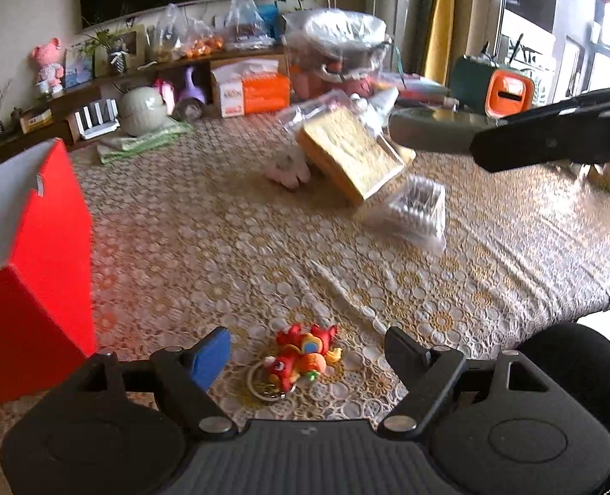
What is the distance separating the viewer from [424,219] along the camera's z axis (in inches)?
11.07

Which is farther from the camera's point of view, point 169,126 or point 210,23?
point 210,23

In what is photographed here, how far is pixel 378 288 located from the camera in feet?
0.797

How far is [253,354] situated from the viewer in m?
0.199

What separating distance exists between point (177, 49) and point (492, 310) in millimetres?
1741

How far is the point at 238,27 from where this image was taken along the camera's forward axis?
1410 millimetres

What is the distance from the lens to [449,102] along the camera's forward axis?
0.700m

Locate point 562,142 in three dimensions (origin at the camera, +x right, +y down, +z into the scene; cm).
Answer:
(9.1, -3.8, 7.9)

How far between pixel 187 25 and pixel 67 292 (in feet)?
5.647

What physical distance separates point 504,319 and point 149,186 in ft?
1.363

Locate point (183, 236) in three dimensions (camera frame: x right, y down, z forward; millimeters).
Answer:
(-116, -11, 287)

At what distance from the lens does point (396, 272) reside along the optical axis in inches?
10.13

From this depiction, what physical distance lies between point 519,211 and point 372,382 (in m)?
0.315

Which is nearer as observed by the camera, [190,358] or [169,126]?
[190,358]

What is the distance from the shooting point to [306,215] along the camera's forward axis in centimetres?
31.5

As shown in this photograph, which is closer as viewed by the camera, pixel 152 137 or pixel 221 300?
pixel 221 300

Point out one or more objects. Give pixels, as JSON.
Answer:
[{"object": "small clear packet", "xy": [419, 210]}]

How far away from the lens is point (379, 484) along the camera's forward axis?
1.58 inches
